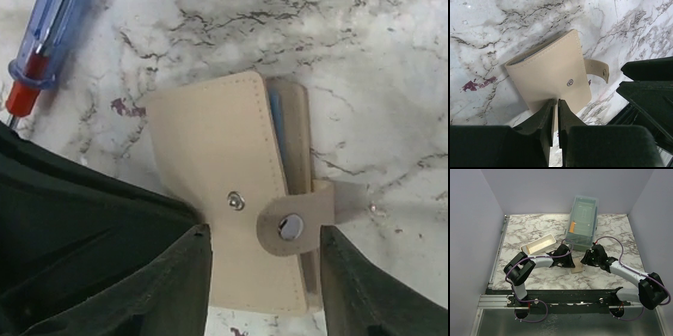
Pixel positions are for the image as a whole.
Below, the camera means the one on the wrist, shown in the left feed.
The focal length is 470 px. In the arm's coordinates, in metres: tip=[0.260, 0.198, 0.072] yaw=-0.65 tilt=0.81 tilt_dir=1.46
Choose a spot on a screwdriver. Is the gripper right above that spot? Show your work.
Screwdriver: pixel (58, 6)
Spot straight below the gripper: (296, 218)
Offset right in the image ≈ -0.134 m
Offset up in the image ≈ 0.087 m
Image right, in the arm's axes = (cos(yaw), sin(yaw)) = (cos(-0.65), sin(-0.65)) = (0.796, -0.605)
Image up, in the arm's axes = (-sin(yaw), cos(yaw)) = (0.605, 0.796)
Move = offset right × image right + offset up × image up = -0.134 × (0.796, -0.605) + 0.087 × (0.605, 0.796) = (-0.054, 0.150) m
Goal = tip + move = (0.260, 0.198) + (-0.054, 0.150) = (0.206, 0.348) m
Length of the move = √((-0.054)² + 0.150²) = 0.159 m
Lined up (within 0.02 m)? 0.159 ≥ 0.02, so no
